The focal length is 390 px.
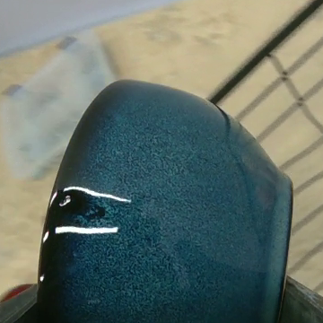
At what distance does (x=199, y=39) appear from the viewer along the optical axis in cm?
50.2

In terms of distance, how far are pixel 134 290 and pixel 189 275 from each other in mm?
15

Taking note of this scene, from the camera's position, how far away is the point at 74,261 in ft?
0.323

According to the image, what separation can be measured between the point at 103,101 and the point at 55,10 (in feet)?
1.775

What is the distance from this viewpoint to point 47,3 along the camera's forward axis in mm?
584

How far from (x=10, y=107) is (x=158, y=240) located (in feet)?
1.843

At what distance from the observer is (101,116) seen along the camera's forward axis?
0.114m

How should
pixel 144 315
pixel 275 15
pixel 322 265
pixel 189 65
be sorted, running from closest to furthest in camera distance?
pixel 144 315 → pixel 322 265 → pixel 275 15 → pixel 189 65

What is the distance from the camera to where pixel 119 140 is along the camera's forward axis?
109 mm

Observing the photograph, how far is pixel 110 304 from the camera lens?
9.7 cm

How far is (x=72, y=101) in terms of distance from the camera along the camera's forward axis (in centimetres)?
56.0

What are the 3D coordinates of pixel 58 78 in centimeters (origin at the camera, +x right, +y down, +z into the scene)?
(-14.8, -11.9, 57.5)

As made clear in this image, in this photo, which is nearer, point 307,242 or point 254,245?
point 254,245

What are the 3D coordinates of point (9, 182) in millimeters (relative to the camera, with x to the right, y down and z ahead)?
(-244, 34, 632)

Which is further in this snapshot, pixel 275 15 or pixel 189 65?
pixel 189 65

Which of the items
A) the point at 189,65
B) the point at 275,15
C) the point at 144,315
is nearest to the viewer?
the point at 144,315

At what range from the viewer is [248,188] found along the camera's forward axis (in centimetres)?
11.3

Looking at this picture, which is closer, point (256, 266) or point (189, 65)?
point (256, 266)

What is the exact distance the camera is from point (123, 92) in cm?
12.2

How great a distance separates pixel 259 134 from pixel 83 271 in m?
0.360

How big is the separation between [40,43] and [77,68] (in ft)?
0.516

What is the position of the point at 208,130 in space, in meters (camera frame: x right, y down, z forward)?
(0.014, -0.009, 0.117)

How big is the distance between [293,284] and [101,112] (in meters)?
0.078
